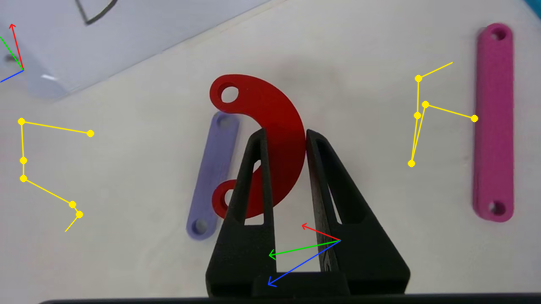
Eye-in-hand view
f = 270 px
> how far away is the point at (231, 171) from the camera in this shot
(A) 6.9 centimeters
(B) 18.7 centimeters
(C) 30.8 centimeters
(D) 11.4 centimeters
(B)
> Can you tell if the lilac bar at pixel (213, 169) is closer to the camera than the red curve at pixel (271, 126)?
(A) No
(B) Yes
(A)
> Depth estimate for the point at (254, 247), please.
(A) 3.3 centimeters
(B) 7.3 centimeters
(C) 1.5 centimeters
(B)
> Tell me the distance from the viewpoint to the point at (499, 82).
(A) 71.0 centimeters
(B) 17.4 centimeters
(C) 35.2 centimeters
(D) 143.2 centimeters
(B)
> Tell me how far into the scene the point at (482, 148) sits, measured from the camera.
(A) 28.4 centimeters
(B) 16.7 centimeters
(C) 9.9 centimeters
(B)
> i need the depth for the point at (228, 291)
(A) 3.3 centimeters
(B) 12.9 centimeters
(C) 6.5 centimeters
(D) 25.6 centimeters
(C)
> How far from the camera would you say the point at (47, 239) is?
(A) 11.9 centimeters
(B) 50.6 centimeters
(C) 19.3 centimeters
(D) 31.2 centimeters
(C)
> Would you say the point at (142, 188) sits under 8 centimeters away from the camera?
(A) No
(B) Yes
(A)
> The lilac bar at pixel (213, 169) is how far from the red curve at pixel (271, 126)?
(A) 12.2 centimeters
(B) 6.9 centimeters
(B)
